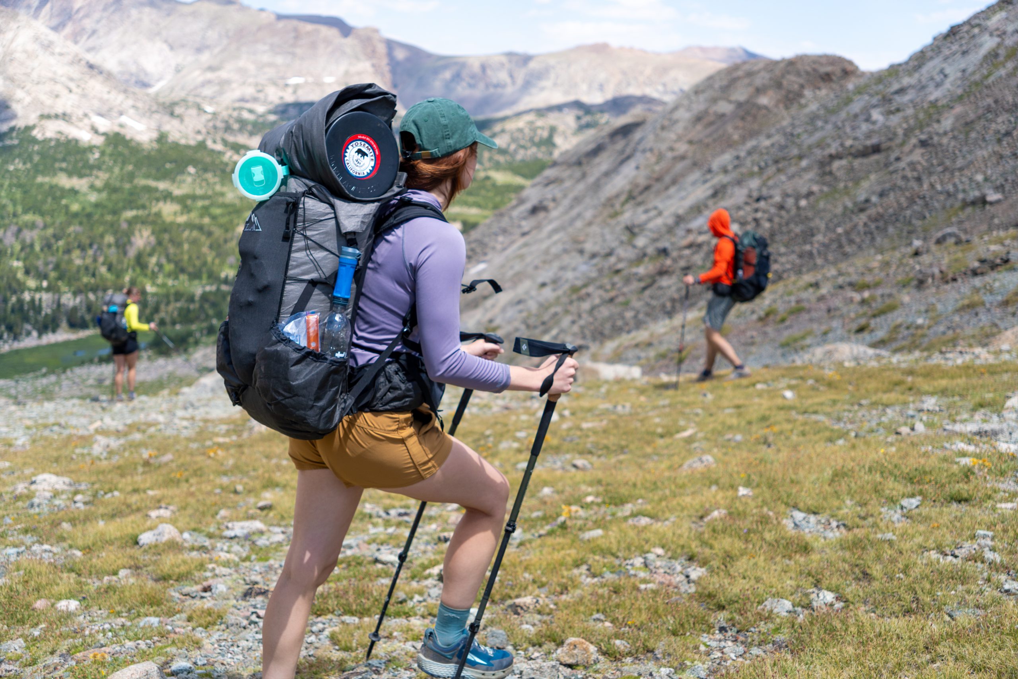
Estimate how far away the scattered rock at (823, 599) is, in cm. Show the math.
Opposite edges: (810, 604), (843, 603)
True size ≈ 28.3 cm
Apparent size = √((843 - 810)² + (604 - 603)²) = 33 px
Focal length ≈ 630 px
Depth = focal length · true size / apparent size = 630 · 28.3 / 33 = 540.3 cm
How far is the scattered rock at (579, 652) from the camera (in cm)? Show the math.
Opposite edges: (554, 655), (598, 655)
True size ≈ 35.4 cm
Apparent size = 598 - 554 = 44 px
Depth = focal length · true size / apparent size = 630 · 35.4 / 44 = 506.9 cm
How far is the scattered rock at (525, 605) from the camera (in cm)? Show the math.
Opposite edges: (509, 608), (541, 600)
True size ≈ 31.9 cm
Apparent size = √((541 - 509)² + (608 - 600)²) = 33 px
Depth = focal length · true size / apparent size = 630 · 31.9 / 33 = 609.0 cm
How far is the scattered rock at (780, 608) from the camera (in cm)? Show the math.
Opposite edges: (762, 603), (802, 613)
True size ≈ 35.6 cm
Apparent size = √((802 - 762)² + (613 - 603)²) = 41 px
Depth = focal length · true size / apparent size = 630 · 35.6 / 41 = 547.0 cm
